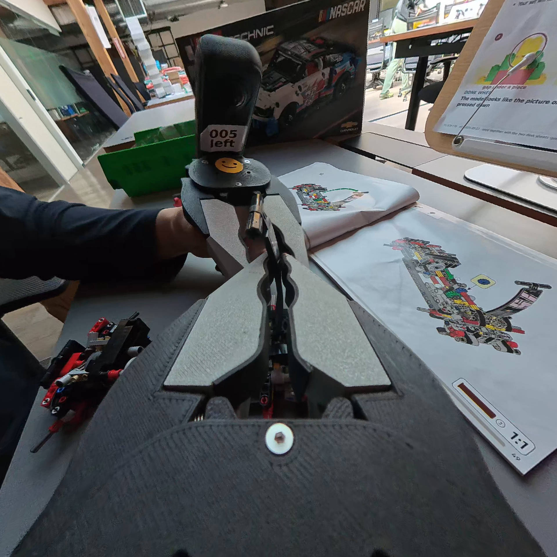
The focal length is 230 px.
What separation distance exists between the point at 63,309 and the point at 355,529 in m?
1.29

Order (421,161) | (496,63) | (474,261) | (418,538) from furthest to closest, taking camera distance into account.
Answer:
1. (421,161)
2. (496,63)
3. (474,261)
4. (418,538)

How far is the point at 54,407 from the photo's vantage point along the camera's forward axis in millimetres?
185

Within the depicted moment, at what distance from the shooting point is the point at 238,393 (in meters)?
0.07

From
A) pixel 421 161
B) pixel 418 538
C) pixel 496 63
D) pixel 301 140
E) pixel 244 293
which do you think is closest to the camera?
pixel 418 538

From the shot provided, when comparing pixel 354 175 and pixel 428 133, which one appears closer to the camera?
pixel 428 133

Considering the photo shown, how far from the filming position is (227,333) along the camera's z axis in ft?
0.26

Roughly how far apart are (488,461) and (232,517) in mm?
182

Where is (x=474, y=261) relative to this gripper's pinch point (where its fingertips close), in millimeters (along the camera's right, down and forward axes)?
(209, -4, 96)

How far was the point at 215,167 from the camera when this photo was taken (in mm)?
211

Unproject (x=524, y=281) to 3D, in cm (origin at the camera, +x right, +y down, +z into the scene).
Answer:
(23.3, 0.3, 22.1)

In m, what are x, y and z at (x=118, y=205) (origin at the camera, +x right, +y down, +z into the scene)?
(-0.381, -0.174, 0.556)

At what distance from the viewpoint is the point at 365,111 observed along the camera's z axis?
11.436ft

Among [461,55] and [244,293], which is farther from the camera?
[461,55]

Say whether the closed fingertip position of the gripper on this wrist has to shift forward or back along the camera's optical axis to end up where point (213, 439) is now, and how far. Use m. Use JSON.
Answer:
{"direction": "back", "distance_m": 0.103}

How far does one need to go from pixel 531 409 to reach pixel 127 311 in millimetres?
382

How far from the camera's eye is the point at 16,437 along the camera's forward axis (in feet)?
0.73

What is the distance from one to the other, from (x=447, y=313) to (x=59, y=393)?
339 mm

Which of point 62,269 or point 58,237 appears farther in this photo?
point 62,269

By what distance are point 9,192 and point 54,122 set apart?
226.76 inches

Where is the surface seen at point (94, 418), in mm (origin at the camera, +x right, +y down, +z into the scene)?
(-45, 34, 57)

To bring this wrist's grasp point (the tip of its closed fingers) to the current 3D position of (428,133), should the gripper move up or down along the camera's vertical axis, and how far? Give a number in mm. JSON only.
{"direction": "up", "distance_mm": 202}

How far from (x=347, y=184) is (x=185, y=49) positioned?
0.56m

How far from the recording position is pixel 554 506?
0.12 meters

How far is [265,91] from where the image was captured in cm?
62.0

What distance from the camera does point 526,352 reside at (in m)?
0.18

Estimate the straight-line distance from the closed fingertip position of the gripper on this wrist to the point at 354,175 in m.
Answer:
0.35
